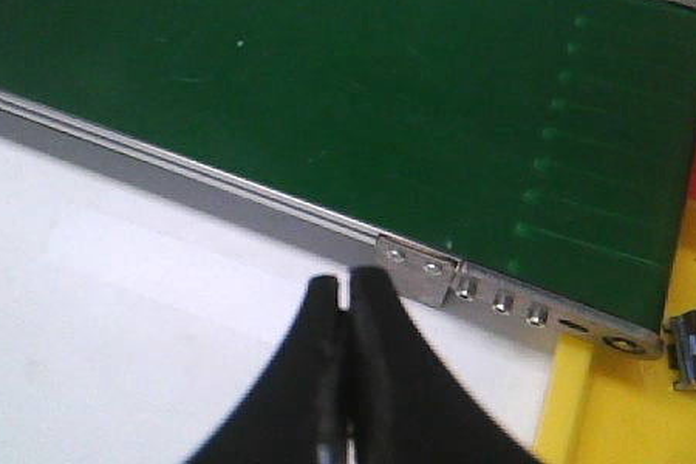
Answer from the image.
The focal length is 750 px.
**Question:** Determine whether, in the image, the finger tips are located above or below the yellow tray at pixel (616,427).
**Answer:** above

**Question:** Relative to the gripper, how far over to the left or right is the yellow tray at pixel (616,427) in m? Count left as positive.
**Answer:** -0.116

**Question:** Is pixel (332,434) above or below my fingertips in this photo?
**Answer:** below

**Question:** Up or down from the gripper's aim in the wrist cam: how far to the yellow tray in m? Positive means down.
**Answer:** 0.166

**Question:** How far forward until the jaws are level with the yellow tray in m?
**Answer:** 0.162

